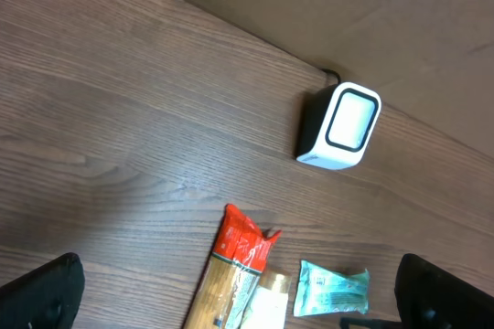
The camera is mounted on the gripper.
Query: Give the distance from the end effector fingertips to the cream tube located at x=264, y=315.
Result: Something like 0.353m.
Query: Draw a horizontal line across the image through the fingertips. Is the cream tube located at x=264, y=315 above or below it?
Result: The cream tube located at x=264, y=315 appears below the fingertips in the image.
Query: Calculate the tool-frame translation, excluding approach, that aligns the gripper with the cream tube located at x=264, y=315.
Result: Shift 0.042m right and 0.288m down.
